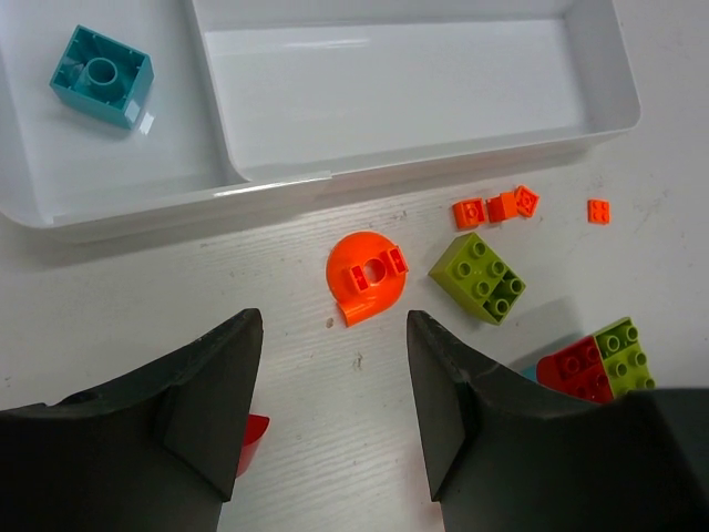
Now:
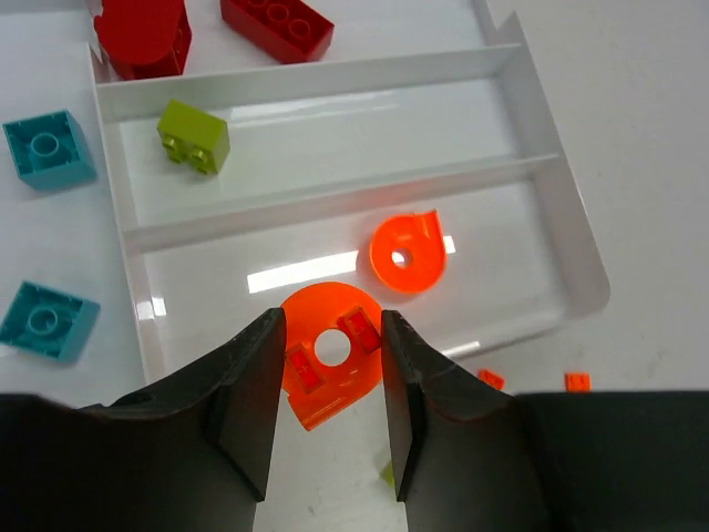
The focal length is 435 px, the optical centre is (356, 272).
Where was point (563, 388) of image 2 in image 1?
[586, 212]
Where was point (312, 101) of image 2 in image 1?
out of view
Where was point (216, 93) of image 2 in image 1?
out of view
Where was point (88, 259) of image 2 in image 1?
[136, 32]
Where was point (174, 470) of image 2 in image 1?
on the gripper
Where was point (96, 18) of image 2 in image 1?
out of view
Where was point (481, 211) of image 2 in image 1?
[518, 40]
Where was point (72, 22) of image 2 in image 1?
out of view
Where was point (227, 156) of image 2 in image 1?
out of view
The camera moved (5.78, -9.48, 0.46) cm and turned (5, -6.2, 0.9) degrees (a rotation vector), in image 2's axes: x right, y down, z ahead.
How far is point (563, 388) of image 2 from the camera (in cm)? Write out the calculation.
In image 1: (586, 212)
Lens distortion: small
Corrected for the turn = (586, 212) rotated by (-5, 6.2, -0.9) degrees = (647, 243)
Disparity in y = 243 - 388 = -145 px
Pixels from centre = 243 - 272 = -29 px
Depth = (focal length * move down - pixels from centre * move ahead) / disparity = (435 * (-9.48) - (-29) * 0.46) / (-145) = (-4123.8 - (-13.34)) / (-145) = -4110.46 / (-145) = 28.3 cm
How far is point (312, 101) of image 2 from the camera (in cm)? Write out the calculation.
In image 1: out of view, so can't triangulate
Depth: about 27.9 cm
